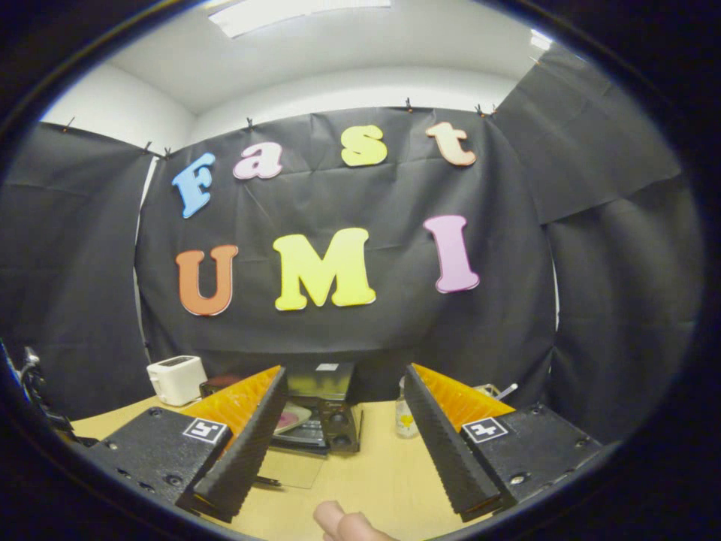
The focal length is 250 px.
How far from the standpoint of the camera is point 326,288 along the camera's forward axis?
880mm

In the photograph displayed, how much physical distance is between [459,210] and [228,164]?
114.8cm

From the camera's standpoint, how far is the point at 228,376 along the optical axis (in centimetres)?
55.2

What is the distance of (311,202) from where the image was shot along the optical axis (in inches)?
37.34

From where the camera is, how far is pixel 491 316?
85.6 centimetres

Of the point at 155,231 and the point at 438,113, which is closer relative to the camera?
the point at 155,231

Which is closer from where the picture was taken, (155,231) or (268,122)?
(155,231)

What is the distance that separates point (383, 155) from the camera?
3.298 feet

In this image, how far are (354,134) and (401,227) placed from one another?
0.622 meters

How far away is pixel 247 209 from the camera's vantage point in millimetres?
935

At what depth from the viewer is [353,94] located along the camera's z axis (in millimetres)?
1157

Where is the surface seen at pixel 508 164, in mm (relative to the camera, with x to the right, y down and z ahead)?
(786, -628, 970)

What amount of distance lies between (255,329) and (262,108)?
61.75 inches

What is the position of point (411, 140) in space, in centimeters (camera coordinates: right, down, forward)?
(26.8, -74.3, 103.4)

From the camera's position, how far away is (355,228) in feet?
3.047

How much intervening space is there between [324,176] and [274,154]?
325 millimetres

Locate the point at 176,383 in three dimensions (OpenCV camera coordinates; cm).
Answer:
(-61.1, 43.1, 54.4)

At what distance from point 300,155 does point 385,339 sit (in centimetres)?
99.3

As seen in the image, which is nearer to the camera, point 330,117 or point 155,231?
point 155,231

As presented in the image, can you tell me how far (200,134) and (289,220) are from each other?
1.206 m

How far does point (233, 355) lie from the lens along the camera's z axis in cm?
79.2
